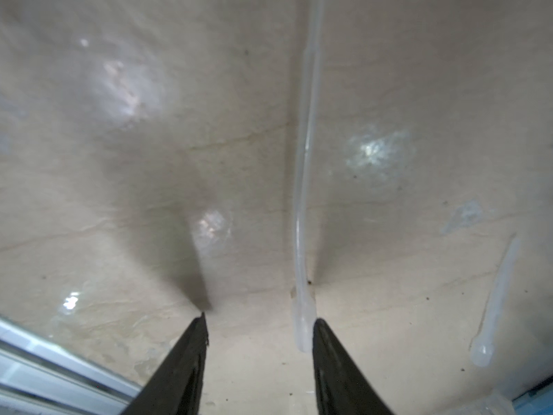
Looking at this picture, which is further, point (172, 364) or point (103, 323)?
point (103, 323)

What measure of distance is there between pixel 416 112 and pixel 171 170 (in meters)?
0.071

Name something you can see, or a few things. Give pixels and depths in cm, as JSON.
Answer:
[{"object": "long thin rod", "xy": [302, 180], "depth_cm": 7.3}]

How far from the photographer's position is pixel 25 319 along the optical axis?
83 millimetres

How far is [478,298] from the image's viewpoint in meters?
0.149

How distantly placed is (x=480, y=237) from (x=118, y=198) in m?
0.145

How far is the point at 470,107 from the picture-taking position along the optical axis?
0.234 ft

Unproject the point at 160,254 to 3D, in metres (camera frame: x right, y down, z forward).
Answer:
(-0.040, 0.015, 0.078)

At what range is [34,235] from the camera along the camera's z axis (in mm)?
64

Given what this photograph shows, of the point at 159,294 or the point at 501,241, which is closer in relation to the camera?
the point at 159,294

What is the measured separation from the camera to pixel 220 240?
80mm

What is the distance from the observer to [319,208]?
8.1cm

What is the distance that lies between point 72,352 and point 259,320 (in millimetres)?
85

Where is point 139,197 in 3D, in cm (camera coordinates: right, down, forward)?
(-4.0, -0.3, 6.4)

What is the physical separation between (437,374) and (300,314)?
19.6 centimetres

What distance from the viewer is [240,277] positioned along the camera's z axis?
0.308ft

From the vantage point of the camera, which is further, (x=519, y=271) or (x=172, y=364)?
(x=519, y=271)

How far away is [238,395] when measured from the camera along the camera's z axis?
167 millimetres
